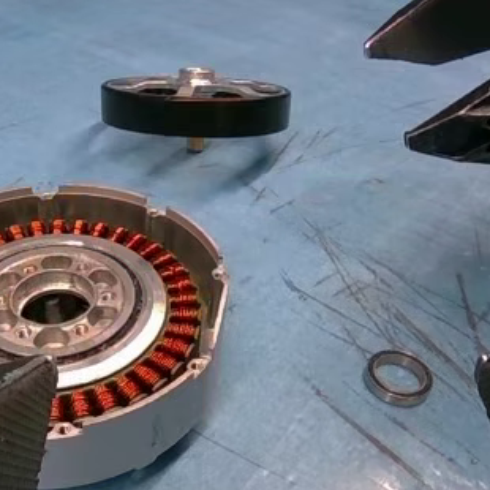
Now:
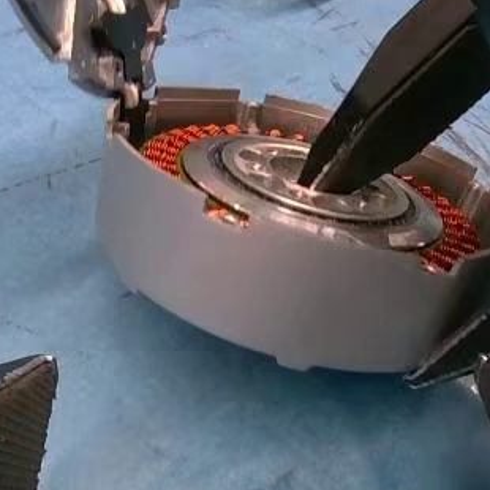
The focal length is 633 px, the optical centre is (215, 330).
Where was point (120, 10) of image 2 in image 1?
moved
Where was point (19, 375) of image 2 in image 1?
on the gripper
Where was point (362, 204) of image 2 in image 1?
moved
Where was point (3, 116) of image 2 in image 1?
out of view
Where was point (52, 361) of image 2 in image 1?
on the gripper
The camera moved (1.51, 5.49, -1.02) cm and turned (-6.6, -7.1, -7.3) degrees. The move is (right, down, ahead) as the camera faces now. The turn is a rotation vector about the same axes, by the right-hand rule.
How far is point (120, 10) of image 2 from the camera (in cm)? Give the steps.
Match in image 1: it moved, so can't triangulate
Depth by eye ≈ 12.7 cm
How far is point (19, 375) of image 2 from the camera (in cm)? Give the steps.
Match in image 1: it moves with the camera, so can't triangulate
Depth by eye ≈ 8.8 cm
